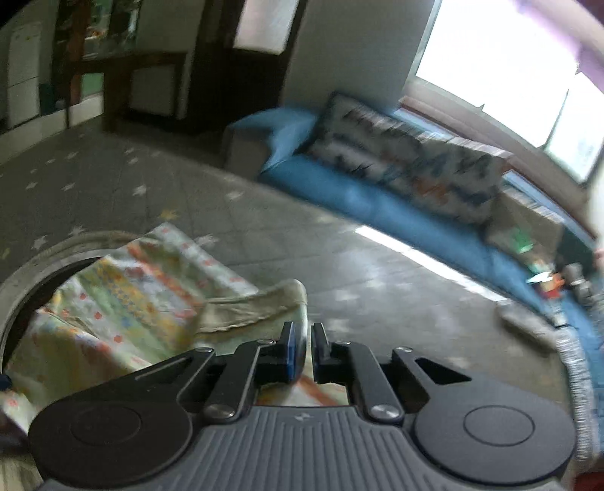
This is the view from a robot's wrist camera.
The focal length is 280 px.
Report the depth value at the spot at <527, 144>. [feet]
5.5
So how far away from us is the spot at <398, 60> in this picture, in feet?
4.4
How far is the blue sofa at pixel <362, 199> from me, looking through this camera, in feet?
4.0
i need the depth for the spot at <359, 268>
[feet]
1.1
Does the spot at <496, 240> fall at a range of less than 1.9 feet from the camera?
no
